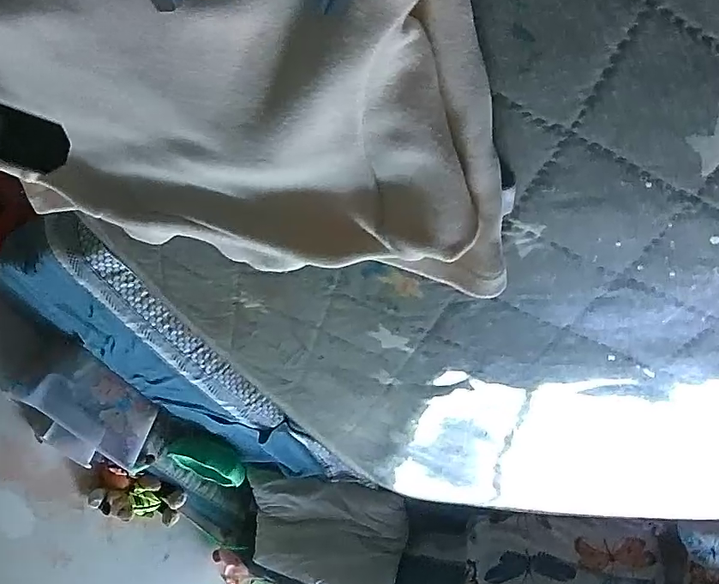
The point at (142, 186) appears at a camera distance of 0.29 meters.
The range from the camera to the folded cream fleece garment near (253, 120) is 0.21 meters.
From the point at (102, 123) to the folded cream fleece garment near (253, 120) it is 0.09 meters.
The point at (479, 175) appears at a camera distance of 0.21 meters.
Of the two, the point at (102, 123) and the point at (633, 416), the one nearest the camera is the point at (102, 123).
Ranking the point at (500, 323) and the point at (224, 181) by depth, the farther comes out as the point at (500, 323).
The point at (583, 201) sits 0.22 meters from the camera.
